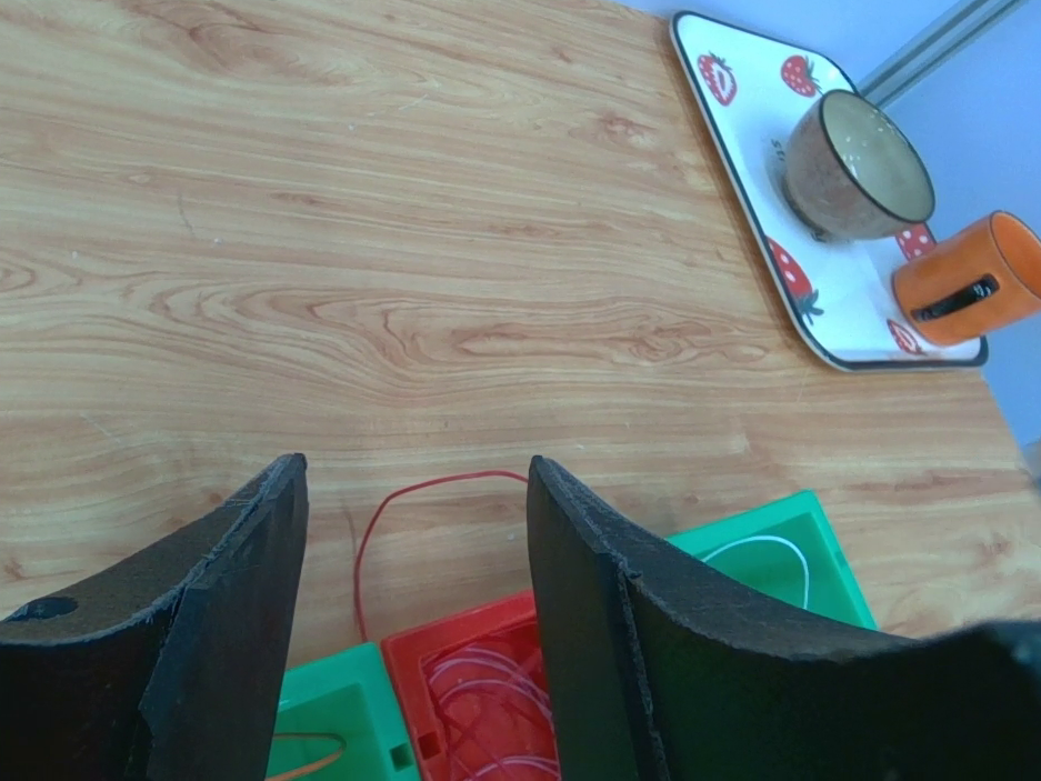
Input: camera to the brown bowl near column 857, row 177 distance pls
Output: about 54.5cm
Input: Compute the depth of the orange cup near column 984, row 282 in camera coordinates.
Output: about 55.3cm
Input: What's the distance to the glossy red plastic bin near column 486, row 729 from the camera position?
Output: about 31.2cm
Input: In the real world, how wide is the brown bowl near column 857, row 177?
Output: about 11.6cm
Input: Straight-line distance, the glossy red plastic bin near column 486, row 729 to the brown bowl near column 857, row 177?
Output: about 49.3cm
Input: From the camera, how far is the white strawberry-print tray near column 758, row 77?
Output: about 68.1cm
